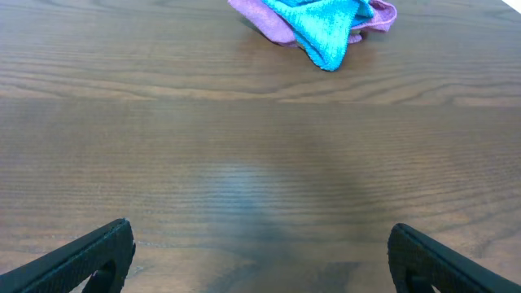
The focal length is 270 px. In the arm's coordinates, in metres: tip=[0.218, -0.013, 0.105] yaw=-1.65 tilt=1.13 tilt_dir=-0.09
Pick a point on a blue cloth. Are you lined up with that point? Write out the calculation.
Blue cloth: at (321, 19)
Spot straight below the gripper: below the picture
Gap right in the picture ≈ 0.077 m
Gap up in the picture ≈ 0.299 m
Picture right, in the arm's axes = (cos(yaw), sin(yaw)) = (cos(-1.65), sin(-1.65)) = (-0.079, -0.997)
Picture up, in the arm's axes = (-sin(yaw), cos(yaw)) = (0.997, -0.079)
Move = gap right * picture right + gap up * picture up = 0.077 * (-0.079, -0.997) + 0.299 * (0.997, -0.079) = (0.292, -0.100) m
Target = tip + move = (0.218, -0.013) + (0.292, -0.100) = (0.510, -0.113) m
Distance to move = sqrt(0.292^2 + (-0.100)^2) = 0.309 m
Lined up (within 0.02 m)? 0.309 >= 0.02, so no
